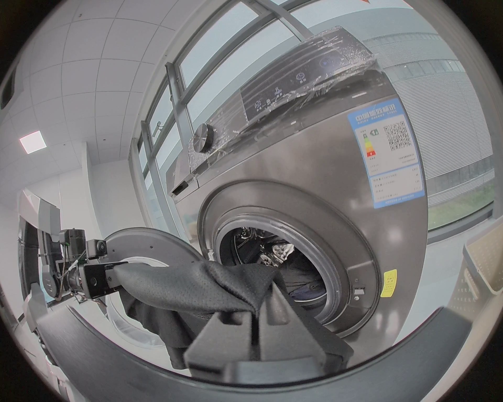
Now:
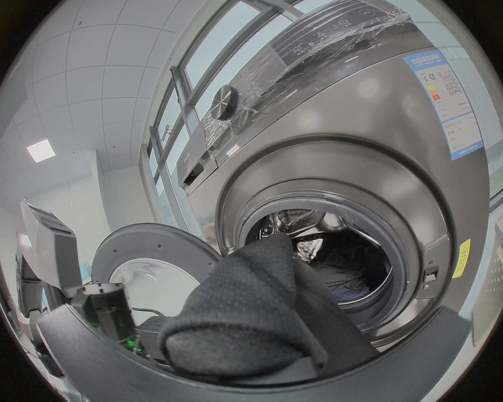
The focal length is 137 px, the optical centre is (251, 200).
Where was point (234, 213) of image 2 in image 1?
[212, 223]
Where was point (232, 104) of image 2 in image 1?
[209, 142]
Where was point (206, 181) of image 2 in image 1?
[190, 195]
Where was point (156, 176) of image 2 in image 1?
[145, 170]
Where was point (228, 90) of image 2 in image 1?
[205, 128]
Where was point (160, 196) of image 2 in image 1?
[148, 190]
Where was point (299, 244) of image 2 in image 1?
[274, 247]
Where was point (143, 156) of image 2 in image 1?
[133, 150]
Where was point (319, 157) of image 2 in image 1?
[268, 194]
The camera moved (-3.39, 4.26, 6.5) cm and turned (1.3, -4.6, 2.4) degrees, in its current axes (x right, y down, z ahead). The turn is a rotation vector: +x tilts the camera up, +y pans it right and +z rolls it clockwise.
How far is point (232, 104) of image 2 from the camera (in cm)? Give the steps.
Match in image 1: (209, 142)
Lens distortion: too large to triangulate
Depth ≈ 17.4 cm
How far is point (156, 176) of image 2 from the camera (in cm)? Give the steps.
Match in image 1: (145, 170)
Lens distortion: too large to triangulate
Depth ≈ 251.1 cm
